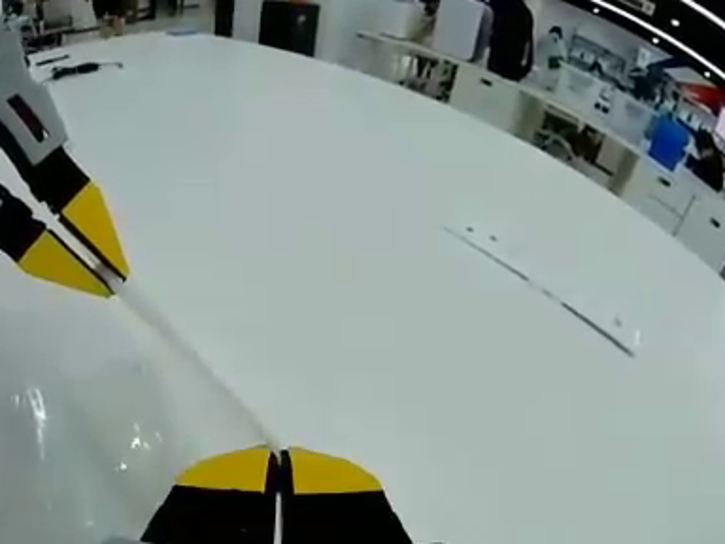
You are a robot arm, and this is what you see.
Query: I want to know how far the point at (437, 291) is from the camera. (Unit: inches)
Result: I'd say 15.6 inches.
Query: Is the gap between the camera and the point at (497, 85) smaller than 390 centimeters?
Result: yes
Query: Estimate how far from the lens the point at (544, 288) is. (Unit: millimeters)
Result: Estimated at 451 millimeters.
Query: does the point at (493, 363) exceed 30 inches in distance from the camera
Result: no
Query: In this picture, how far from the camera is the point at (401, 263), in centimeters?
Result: Depth: 41.8 centimeters.
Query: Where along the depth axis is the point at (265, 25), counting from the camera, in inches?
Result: Approximately 89.4 inches.
